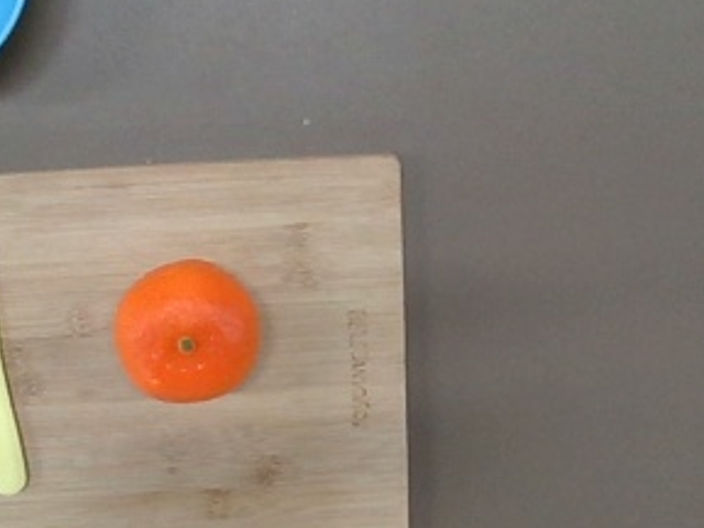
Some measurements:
Shooting from very close at one fixed distance, which of the bamboo cutting board at (277, 475) or the small round bright orange at (184, 328) would need fewer photos stitched together to cover all of it?
Answer:
the small round bright orange
Which is more likely to get stuck when fed through a small hole, the bamboo cutting board at (277, 475) or the small round bright orange at (184, 328)?
Answer:
the bamboo cutting board
